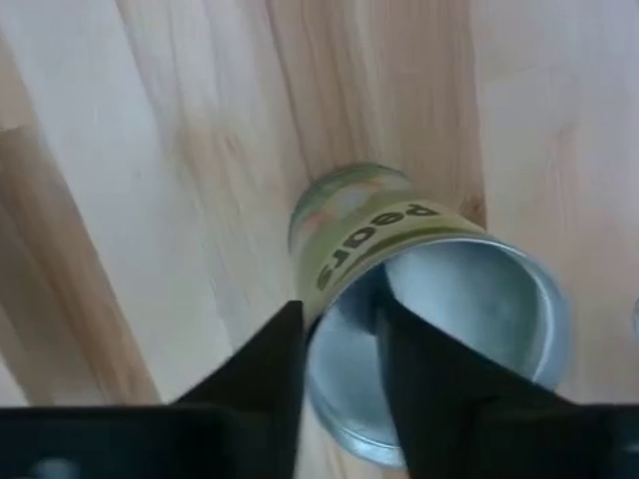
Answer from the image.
Please compute the straight-line distance between the spot at (187, 142) and the spot at (65, 74). Give it in centimetres. A rough figure will do. Reply in plain English.
Roughly 5cm in a straight line.
Please compute the straight-line distance between the spot at (98, 94) and the spot at (193, 309). Give it in centimetres. A rough figure will do. Reply in plain English.
Roughly 10cm in a straight line.
Please compute the straight-line distance between the spot at (85, 353) and the spot at (419, 31). Give it in centimetres. A rough figure will do. Reply in plain English.
Roughly 20cm in a straight line.
how far past the spot at (419, 31) is the spot at (85, 353), depth-wise
Give it in centimetres. A rough figure will do. Reply in plain English.
Depth difference is 3cm.
So is the spot at (65, 74) further from the camera than 40cm, would you say?
no
So is the spot at (4, 157) further from the camera than 40cm, would you say?
no
What's the z-distance of the spot at (98, 94) from the camera (centimetres)? A rough figure will do. Reply in plain English.
About 16cm from the camera.
